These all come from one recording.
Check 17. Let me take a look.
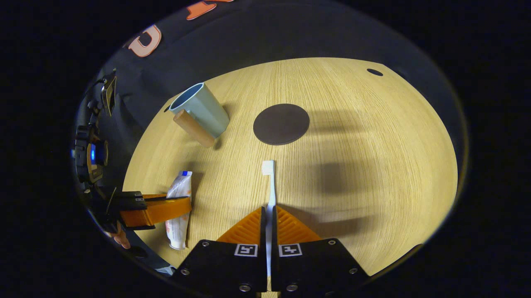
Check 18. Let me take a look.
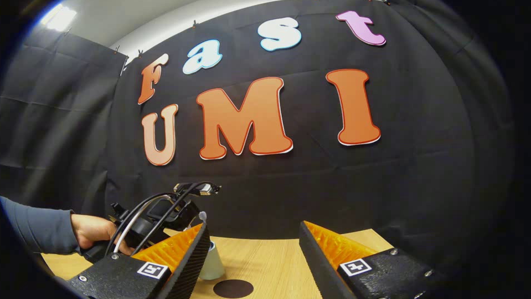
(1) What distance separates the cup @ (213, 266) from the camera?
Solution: approximately 31.6 centimeters
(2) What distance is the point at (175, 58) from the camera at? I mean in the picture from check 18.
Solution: approximately 76.3 centimeters
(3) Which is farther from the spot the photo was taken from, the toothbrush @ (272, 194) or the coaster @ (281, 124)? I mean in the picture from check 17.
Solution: the coaster
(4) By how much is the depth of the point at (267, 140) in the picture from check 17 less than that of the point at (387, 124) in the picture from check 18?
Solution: 28.0 centimeters
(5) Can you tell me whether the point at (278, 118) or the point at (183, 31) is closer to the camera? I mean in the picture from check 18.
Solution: the point at (278, 118)
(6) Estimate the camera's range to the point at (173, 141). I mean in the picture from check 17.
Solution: approximately 26.9 centimeters
